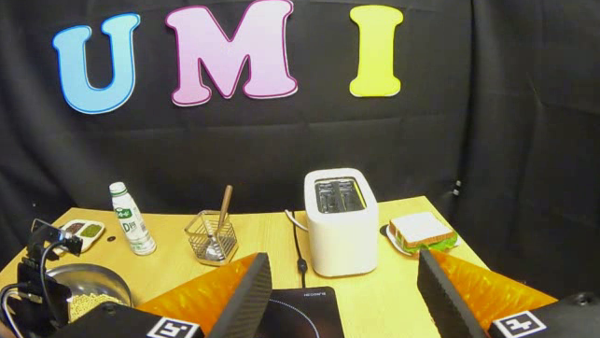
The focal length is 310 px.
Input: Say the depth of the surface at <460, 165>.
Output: 104 cm
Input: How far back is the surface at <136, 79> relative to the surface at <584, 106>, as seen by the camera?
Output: 25 cm
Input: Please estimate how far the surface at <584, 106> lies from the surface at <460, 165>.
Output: 56 cm
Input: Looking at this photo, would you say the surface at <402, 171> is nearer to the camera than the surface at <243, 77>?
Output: nope
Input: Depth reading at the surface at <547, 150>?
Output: 68 cm
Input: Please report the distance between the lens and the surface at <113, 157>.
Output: 85 cm
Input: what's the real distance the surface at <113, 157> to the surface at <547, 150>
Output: 137 cm
